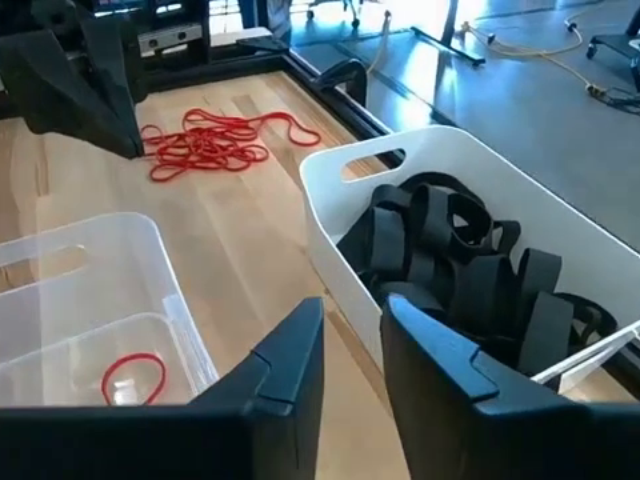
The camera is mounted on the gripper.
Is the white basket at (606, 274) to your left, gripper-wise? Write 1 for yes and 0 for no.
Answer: 0
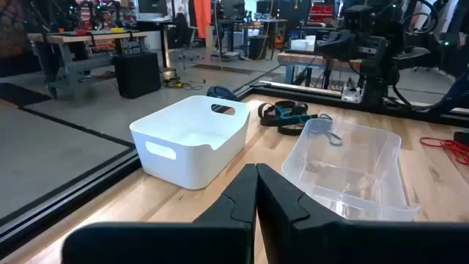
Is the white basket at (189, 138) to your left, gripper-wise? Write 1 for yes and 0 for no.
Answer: 1
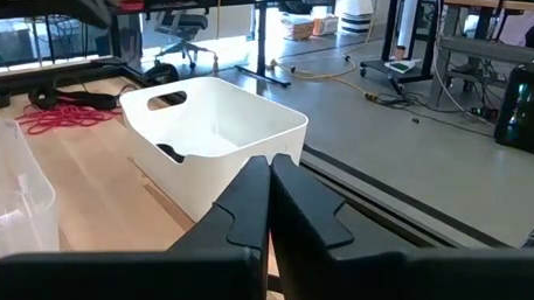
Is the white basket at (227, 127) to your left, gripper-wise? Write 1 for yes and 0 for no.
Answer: 1
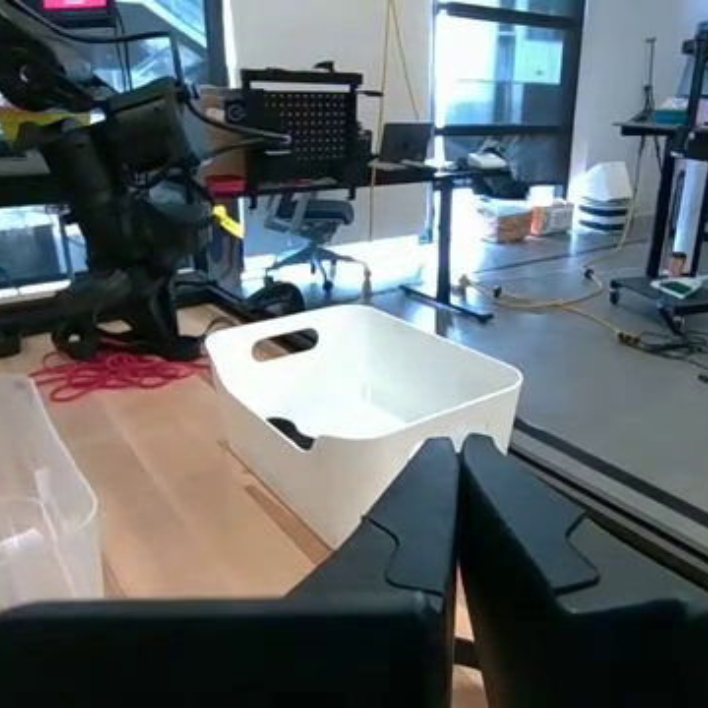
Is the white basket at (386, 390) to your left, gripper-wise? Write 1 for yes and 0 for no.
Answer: 1
